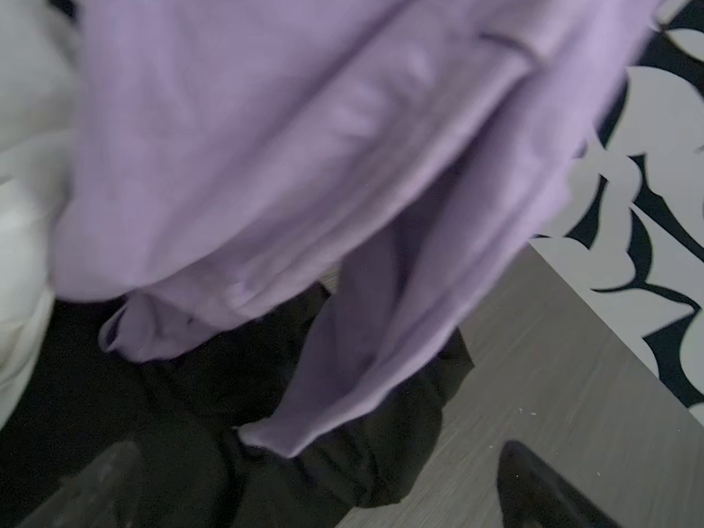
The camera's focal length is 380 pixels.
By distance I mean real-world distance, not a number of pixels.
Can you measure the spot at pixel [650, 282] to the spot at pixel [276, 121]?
The real-world distance between the spot at pixel [650, 282] and the spot at pixel [276, 121] is approximately 28.6 in.
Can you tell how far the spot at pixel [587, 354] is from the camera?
The spot at pixel [587, 354] appears at a camera distance of 22.8 in.
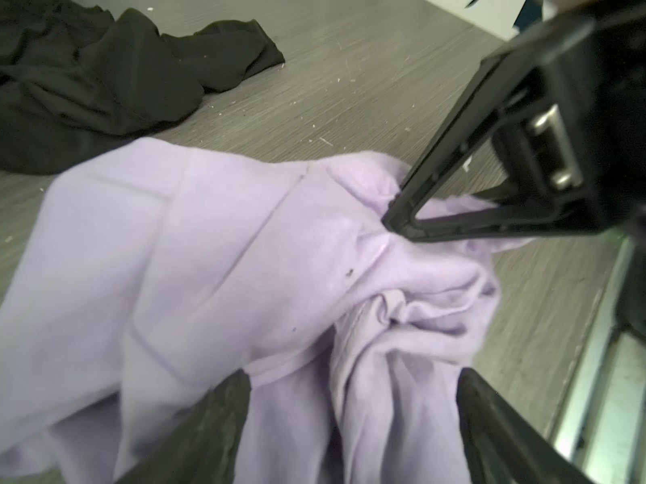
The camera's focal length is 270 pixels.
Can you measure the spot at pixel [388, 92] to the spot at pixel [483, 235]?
The real-world distance between the spot at pixel [388, 92] and the spot at pixel [483, 235] is approximately 11.1 in.
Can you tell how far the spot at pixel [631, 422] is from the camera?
The spot at pixel [631, 422] appears at a camera distance of 6.4 in.
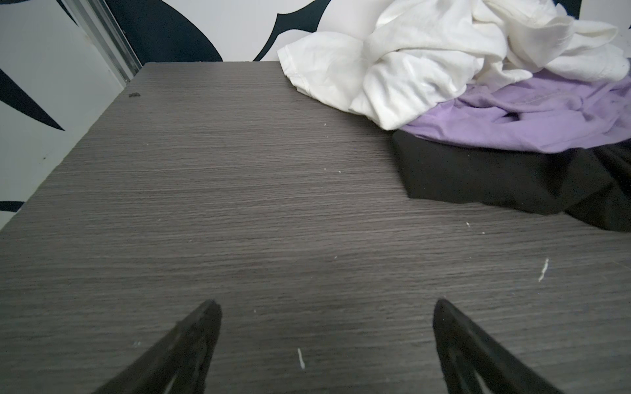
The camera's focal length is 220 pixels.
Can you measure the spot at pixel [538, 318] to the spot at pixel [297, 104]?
The real-world distance between the spot at pixel [538, 318] and the spot at pixel [297, 104] is approximately 11.9 in.
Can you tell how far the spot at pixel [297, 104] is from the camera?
The spot at pixel [297, 104] appears at a camera distance of 11.8 in.
